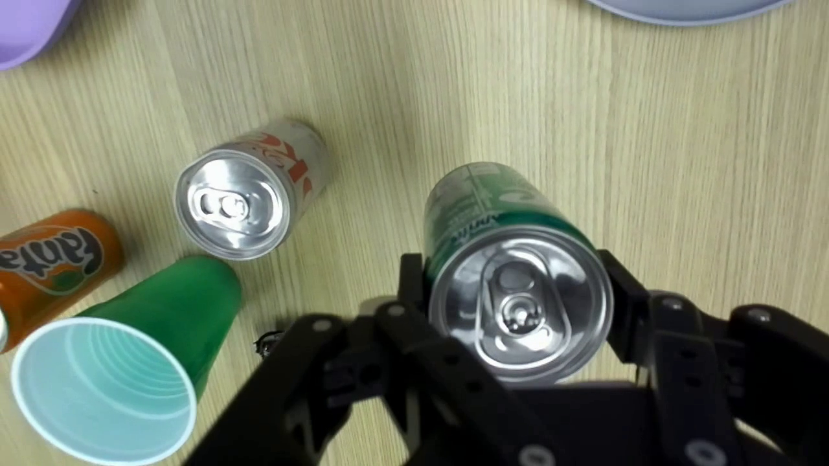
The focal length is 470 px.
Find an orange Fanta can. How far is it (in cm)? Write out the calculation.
Location: (57, 252)
Edges: (16, 231), (70, 305)
Apparent span = √((70 - 16)² + (305 - 231)²) = 92 px
Real span ≈ 5.3 cm
Depth = focal length × real span / apparent span = 470 × 5.3 / 92 = 27.1 cm
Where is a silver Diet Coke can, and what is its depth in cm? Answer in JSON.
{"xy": [233, 204], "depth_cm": 22.0}
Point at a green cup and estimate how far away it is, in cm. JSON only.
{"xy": [168, 300], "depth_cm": 26.9}
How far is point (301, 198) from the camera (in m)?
0.240
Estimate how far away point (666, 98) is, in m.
0.304
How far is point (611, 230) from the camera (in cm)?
33.4
